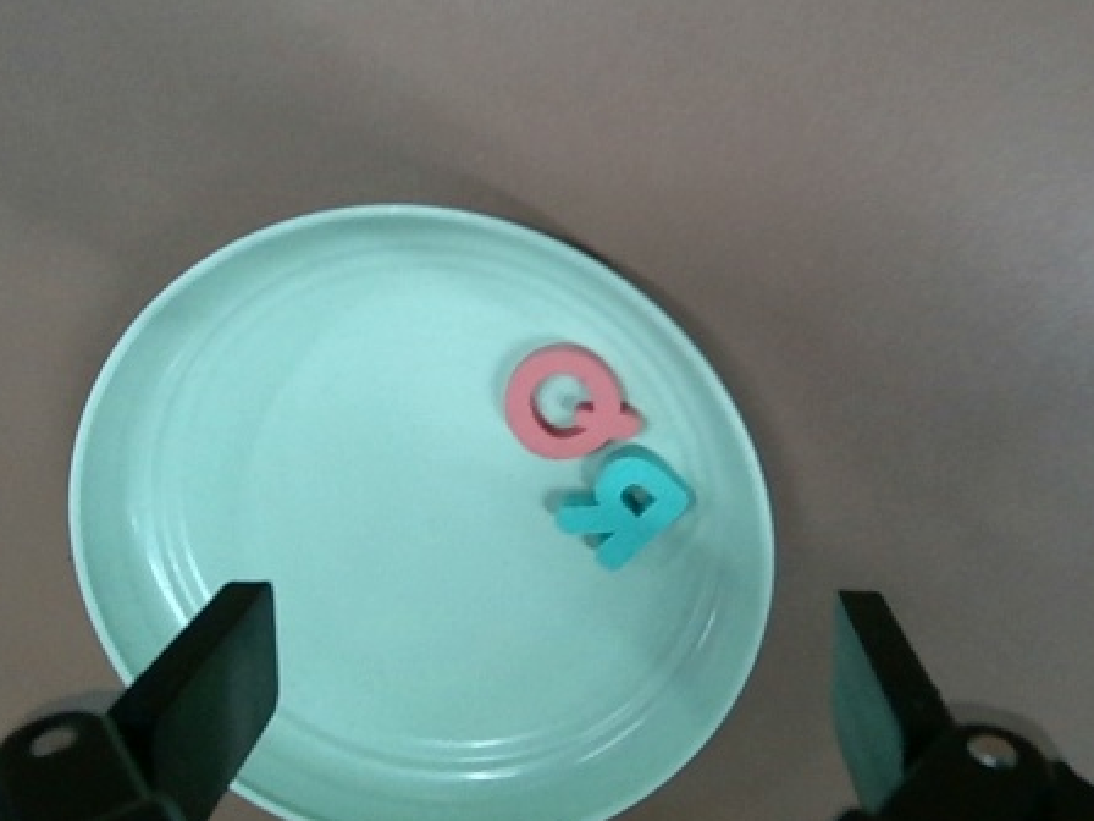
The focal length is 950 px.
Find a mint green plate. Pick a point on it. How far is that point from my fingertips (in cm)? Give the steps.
Where the fingertips would meet: pixel (556, 637), depth: about 16.4 cm
Mint green plate: pixel (296, 428), depth: about 28.1 cm
Ahead = object depth - fingertip depth = 28.1 - 16.4 = 11.7 cm
Right of the fingertips: about -8.4 cm
Down from the fingertips: about -1.8 cm
Straight-line distance = sqrt(ahead^2 + right^2 + down^2) = sqrt(11.7^2 + (-8.4)^2 + (-1.8)^2) = 14.5 cm
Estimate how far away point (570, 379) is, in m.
0.271
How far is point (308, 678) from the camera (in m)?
0.297
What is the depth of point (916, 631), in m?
0.292
